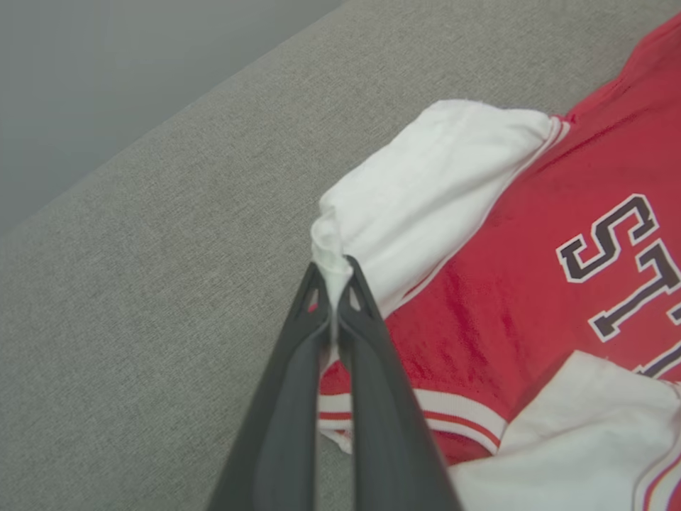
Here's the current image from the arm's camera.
Measured from the camera, the surface at (25, 99) is 36 cm away.
Between the surface at (109, 118) and the surface at (437, 330), the one closer to the camera is the surface at (437, 330).
Of the surface at (618, 480) and the surface at (536, 42), the one farther from the camera is the surface at (536, 42).
The distance from the camera to the surface at (626, 82) comes out to 23 cm.
The camera is separated from the surface at (640, 69) by 23 cm.
Taking depth into account, the surface at (640, 69) and the surface at (618, 480) are 25 cm apart.
As the crow flies, the surface at (109, 118) to the surface at (536, 42) is 49 cm.
